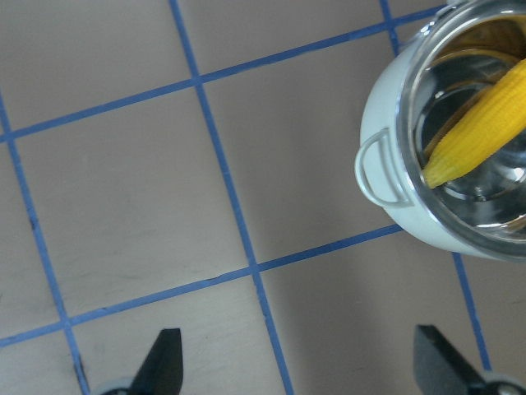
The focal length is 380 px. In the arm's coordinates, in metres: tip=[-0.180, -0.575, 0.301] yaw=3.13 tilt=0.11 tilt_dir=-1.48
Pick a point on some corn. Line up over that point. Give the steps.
Corn: pixel (496, 119)
Spot straight below the gripper: (278, 248)
Error right in the picture ≈ 0.210 m
Error up in the picture ≈ 0.134 m
Picture right, in the arm's axes = (cos(yaw), sin(yaw)) = (cos(3.13), sin(3.13)) = (-1.000, 0.012)
Picture up, in the arm's axes = (-sin(yaw), cos(yaw)) = (-0.012, -1.000)
Move = error right * picture right + error up * picture up = 0.210 * (-1.000, 0.012) + 0.134 * (-0.012, -1.000) = (-0.212, -0.131) m
Goal = tip + move = (-0.180, -0.575) + (-0.212, -0.131) = (-0.392, -0.706) m
Distance to move = sqrt((-0.212)^2 + (-0.131)^2) = 0.249 m
Lined up already (within 0.02 m)? 0.249 >= 0.02, so no
